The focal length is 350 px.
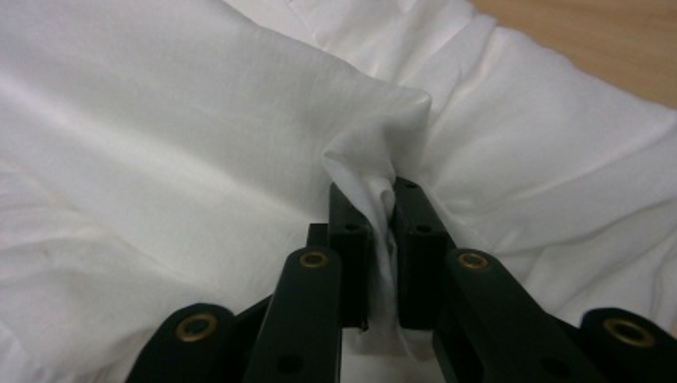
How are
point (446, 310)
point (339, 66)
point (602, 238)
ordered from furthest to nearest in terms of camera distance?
point (339, 66), point (602, 238), point (446, 310)

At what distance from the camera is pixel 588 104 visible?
0.408ft

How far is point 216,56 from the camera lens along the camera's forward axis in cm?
15.4

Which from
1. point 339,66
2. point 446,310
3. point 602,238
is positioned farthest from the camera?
point 339,66

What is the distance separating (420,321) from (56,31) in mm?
212

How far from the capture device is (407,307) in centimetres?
7.8

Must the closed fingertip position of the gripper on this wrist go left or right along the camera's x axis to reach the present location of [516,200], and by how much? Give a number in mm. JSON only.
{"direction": "right", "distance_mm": 51}

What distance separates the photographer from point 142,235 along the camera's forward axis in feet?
0.43

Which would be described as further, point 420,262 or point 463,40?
point 463,40

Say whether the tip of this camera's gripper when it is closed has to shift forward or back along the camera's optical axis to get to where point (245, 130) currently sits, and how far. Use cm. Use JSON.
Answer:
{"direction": "forward", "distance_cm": 3.1}

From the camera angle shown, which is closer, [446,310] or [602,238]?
[446,310]

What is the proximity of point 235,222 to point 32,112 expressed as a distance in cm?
12.6

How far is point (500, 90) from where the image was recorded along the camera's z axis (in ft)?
0.45

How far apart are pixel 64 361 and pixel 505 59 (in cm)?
19.2

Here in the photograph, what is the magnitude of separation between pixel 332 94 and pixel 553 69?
0.09 metres

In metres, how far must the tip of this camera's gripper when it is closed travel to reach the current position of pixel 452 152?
0.04

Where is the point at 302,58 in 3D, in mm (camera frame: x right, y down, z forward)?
(-15, -55, 143)

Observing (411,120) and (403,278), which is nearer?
(403,278)

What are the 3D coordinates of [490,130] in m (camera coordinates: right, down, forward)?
(0.057, -0.023, 0.130)

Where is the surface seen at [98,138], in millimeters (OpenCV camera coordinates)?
(-111, -25, 160)

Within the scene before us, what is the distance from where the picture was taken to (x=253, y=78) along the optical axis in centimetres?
14.8

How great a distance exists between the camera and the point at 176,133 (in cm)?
15.3

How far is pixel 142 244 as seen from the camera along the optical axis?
13.2 centimetres

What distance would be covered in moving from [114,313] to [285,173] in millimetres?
75

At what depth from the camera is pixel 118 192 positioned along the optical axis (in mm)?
144

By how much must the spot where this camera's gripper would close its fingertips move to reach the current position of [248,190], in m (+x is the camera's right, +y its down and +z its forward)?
(-0.045, -0.007, 0.026)

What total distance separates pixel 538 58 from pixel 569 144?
1.78 inches
